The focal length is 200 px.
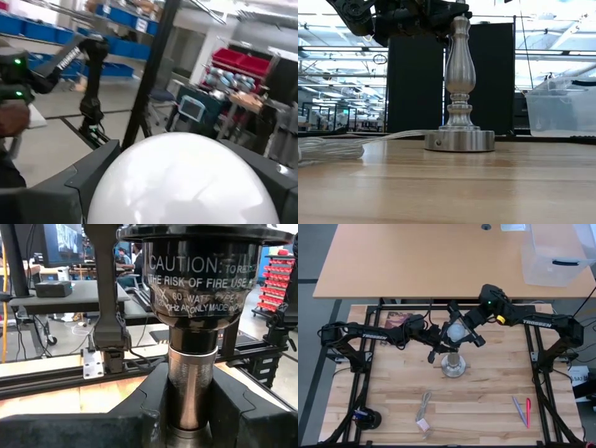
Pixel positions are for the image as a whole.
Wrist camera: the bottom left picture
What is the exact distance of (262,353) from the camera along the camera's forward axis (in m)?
0.574

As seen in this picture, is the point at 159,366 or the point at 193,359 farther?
the point at 159,366

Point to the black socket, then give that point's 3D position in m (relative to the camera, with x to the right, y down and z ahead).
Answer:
[201, 283], at (0.015, -0.015, 0.057)

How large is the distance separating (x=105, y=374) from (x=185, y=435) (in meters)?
0.384

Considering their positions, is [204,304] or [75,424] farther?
[204,304]

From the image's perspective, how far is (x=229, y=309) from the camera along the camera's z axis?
62 millimetres

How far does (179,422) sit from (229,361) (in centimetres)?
50.3

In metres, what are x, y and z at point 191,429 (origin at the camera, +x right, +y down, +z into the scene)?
(0.018, 0.039, 0.081)

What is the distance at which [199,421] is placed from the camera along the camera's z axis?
8.1 centimetres

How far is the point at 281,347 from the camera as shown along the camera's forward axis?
59.8cm

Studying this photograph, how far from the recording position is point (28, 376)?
0.439 metres

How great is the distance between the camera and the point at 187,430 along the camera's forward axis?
81mm

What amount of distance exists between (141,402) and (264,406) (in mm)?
38

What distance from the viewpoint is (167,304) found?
6.4cm

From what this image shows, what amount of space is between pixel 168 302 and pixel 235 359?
0.541 meters

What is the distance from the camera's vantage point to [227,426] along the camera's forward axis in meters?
0.066

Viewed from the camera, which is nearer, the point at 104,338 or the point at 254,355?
the point at 104,338

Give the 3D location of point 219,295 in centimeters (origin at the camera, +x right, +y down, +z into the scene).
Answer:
(2.1, -1.2, 5.9)
